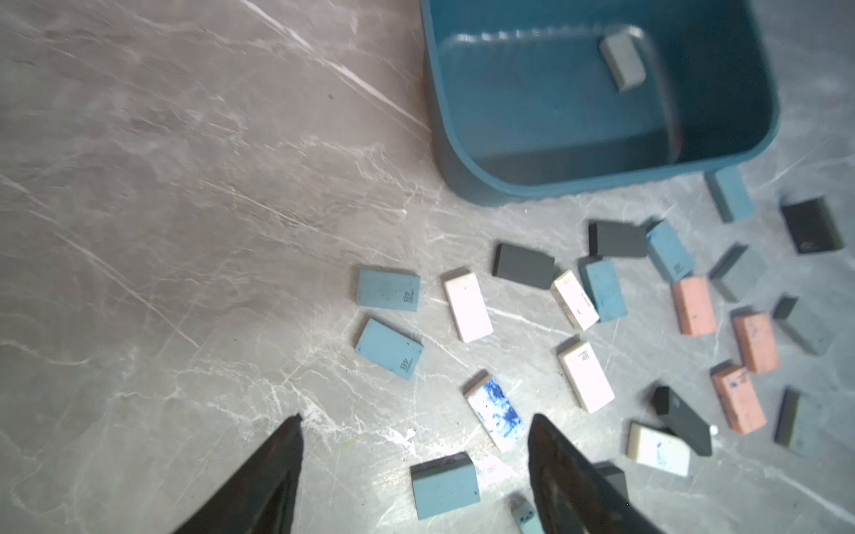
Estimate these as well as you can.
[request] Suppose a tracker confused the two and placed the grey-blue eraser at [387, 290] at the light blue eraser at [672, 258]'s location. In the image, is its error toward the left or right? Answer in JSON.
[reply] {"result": "right"}
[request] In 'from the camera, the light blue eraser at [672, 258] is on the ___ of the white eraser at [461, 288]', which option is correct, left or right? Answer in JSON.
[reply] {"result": "right"}
